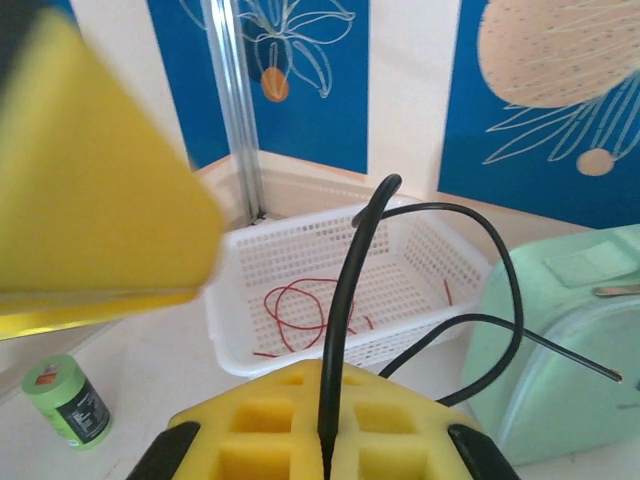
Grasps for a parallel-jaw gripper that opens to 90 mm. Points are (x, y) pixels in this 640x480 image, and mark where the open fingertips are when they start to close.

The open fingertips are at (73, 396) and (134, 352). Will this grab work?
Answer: No

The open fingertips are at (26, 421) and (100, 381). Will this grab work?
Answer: Yes

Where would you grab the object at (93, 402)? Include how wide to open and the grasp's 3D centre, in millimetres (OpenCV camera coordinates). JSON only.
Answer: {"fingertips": [[26, 417], [94, 368]], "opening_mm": 70, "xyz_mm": [-269, 160, 410]}

